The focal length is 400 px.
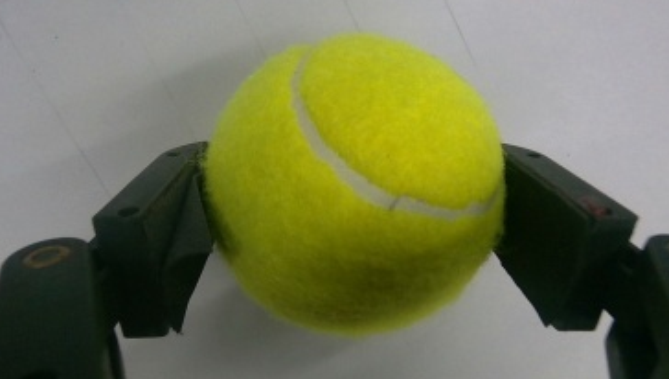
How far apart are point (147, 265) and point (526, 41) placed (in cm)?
18.8

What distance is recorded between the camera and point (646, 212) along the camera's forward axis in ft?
0.647

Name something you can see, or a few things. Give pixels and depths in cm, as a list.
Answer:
- yellow tennis ball [355,186]: 7.9 cm

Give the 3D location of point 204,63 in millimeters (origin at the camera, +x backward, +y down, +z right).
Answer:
(-126, -40, -41)

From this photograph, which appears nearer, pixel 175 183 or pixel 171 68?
pixel 175 183

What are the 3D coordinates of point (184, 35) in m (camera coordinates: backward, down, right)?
(-0.125, -0.048, -0.047)

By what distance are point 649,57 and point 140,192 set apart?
0.898 feet

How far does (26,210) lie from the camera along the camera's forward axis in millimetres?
100

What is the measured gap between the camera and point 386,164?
0.080 m

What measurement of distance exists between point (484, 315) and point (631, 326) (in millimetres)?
77

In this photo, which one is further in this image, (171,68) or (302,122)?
(171,68)

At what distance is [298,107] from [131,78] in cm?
6.3

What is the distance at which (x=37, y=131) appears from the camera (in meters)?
0.104

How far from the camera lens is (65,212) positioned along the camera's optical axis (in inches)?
3.99

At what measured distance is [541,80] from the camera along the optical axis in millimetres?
186

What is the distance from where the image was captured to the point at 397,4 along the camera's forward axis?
161 millimetres

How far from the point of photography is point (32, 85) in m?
0.106
